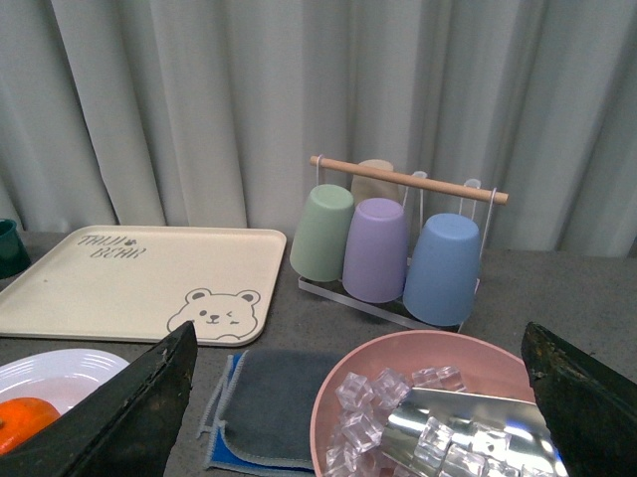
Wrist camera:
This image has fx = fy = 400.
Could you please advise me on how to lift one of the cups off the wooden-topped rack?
Grip the cup gently and ease it off its prong while taking care not to tip the rack.
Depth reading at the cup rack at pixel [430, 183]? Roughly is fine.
approximately 0.47 m
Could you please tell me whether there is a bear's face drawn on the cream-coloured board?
Yes, a simple bear's face is drawn on it.
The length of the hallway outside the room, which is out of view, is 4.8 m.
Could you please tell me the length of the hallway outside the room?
4.8 m
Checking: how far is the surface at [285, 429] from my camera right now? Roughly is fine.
approximately 0.37 m
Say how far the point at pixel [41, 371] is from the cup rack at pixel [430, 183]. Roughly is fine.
approximately 0.48 m
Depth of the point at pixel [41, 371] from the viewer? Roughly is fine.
approximately 0.42 m
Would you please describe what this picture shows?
A gripper's dark fingers frame a grey tabletop with a pink bowl of clear cubes and a metal scoop-like object, a rack of pastel cups, a cream board with a bear drawing, a folded dark cloth and a white dish holding an orange-red item, all in front of a grey curtain.
